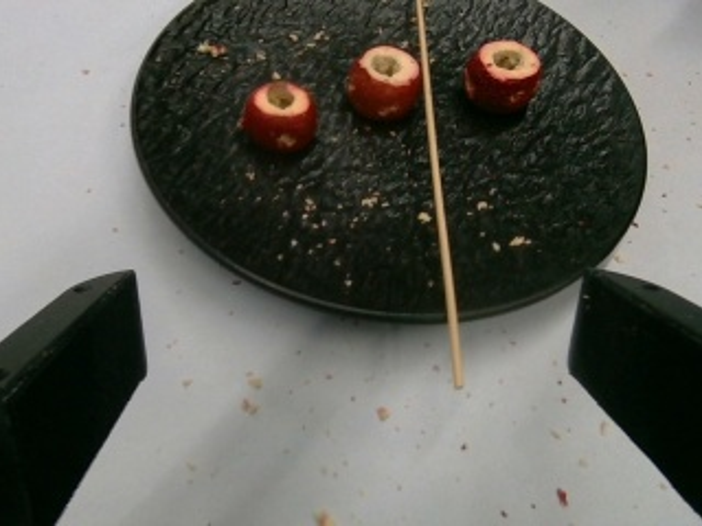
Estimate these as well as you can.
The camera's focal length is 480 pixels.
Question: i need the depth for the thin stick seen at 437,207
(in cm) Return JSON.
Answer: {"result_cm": 18.5}

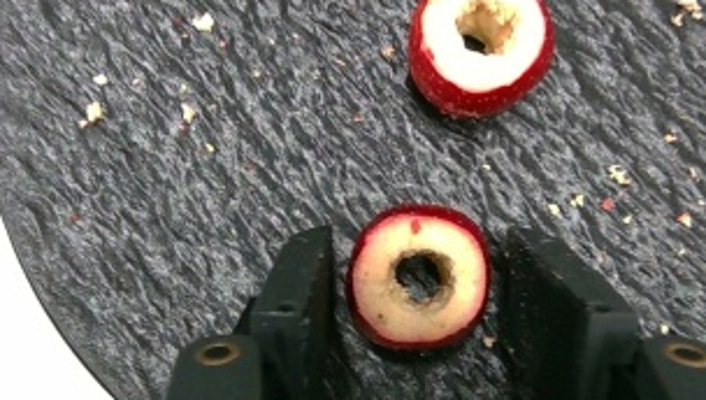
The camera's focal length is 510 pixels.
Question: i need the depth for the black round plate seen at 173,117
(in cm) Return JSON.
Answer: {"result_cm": 12.4}

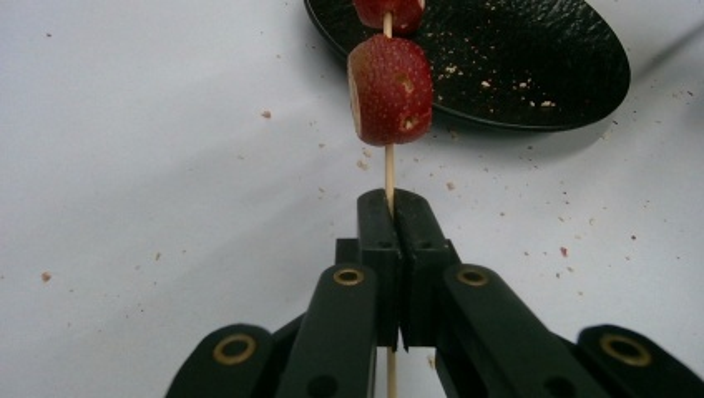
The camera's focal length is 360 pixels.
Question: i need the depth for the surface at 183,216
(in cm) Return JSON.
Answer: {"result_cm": 14.2}

